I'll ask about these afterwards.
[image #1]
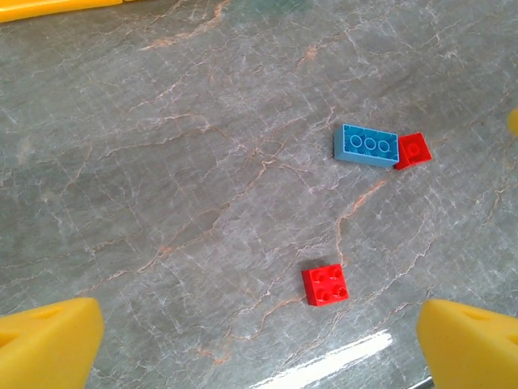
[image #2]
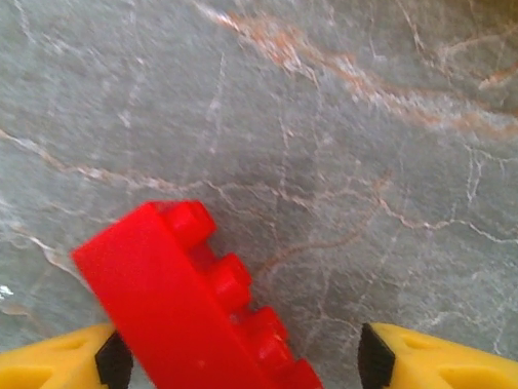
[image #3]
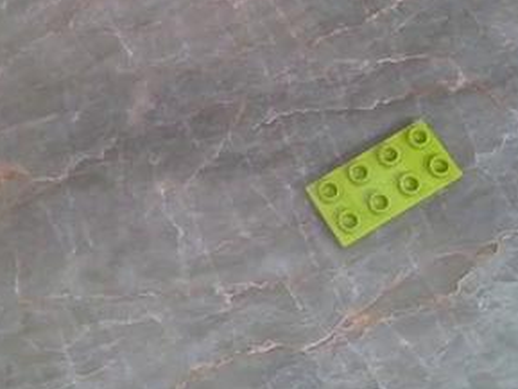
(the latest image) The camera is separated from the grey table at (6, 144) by 343mm.
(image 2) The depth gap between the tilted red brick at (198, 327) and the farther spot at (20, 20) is 31mm.
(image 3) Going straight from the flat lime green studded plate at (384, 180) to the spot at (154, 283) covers 114mm.
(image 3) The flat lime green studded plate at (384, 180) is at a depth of 323mm.
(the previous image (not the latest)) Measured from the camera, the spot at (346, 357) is 108mm away.
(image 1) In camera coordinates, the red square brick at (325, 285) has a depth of 280mm.
